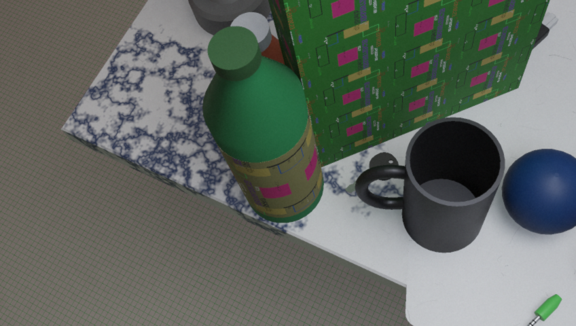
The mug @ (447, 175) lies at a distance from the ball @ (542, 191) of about 8.7 centimeters.
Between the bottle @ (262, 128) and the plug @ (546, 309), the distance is 26.4 centimeters.
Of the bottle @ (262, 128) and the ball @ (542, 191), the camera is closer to the bottle.
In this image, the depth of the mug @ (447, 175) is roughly 56.1 centimeters.
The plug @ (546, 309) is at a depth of 51.1 centimeters.
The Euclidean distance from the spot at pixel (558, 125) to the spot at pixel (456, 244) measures 14.8 centimeters.
